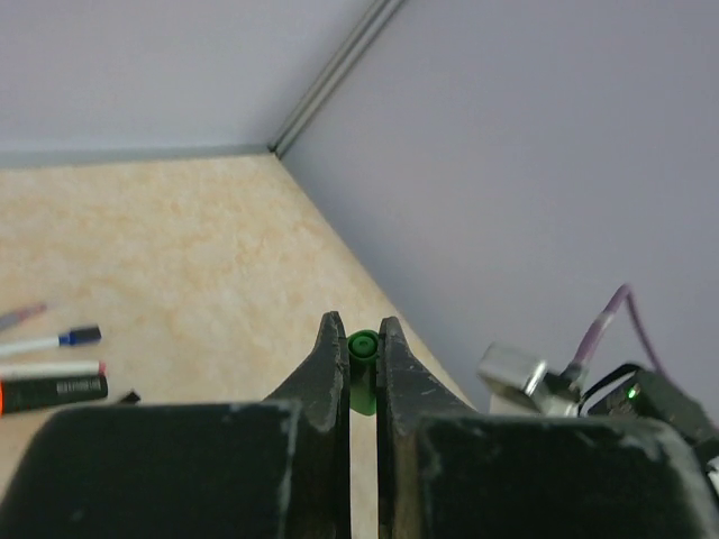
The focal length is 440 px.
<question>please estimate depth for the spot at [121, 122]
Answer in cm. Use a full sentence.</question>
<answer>In this image, the depth of the spot at [121, 122] is roughly 54.9 centimeters.</answer>
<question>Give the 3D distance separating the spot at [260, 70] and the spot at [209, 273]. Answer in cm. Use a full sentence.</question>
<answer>distance from the spot at [260, 70] to the spot at [209, 273] is roughly 32.4 centimeters</answer>
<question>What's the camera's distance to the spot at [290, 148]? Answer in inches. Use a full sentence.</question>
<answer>The distance between the lens and the spot at [290, 148] is 34.0 inches.</answer>
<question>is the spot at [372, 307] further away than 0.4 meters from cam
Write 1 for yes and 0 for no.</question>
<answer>1</answer>
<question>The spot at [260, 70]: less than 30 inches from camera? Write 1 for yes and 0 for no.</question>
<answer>1</answer>
